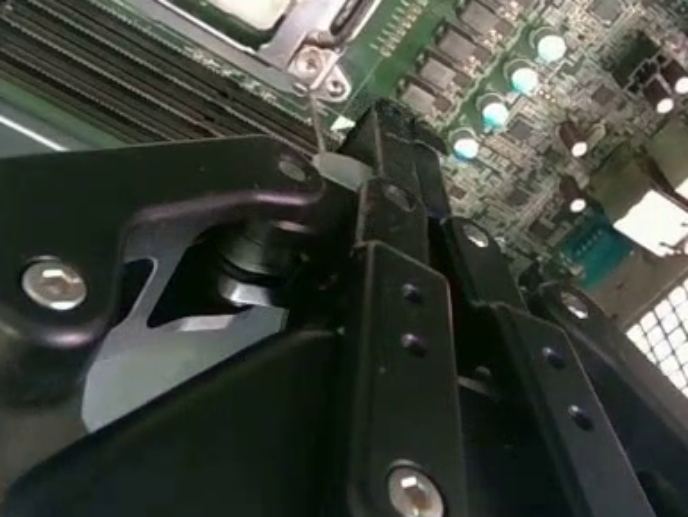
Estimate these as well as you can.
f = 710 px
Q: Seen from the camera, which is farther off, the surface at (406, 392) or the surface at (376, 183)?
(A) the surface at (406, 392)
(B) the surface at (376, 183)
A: (B) the surface at (376, 183)
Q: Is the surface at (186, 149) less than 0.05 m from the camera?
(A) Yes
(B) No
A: (B) No
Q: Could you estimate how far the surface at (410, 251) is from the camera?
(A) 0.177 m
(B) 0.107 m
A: (B) 0.107 m
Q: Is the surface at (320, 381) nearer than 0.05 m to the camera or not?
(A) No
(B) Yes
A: (A) No
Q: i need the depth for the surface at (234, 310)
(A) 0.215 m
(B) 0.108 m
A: (B) 0.108 m
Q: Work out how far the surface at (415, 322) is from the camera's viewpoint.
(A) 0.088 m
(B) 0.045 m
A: (A) 0.088 m
